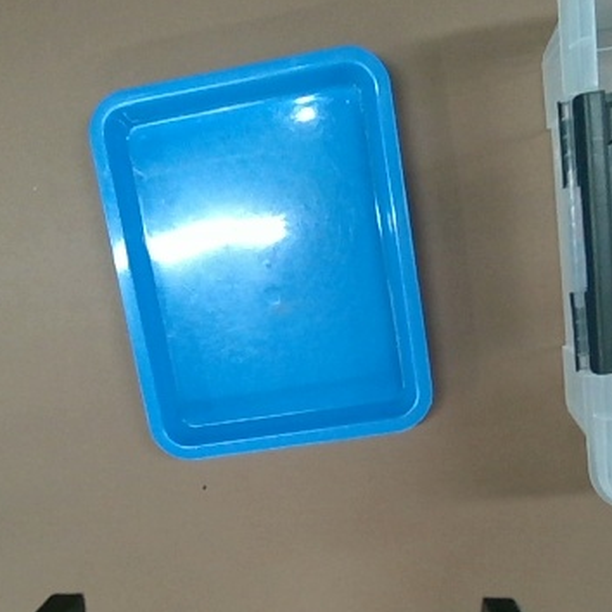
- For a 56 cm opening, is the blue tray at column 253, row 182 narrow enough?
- Yes
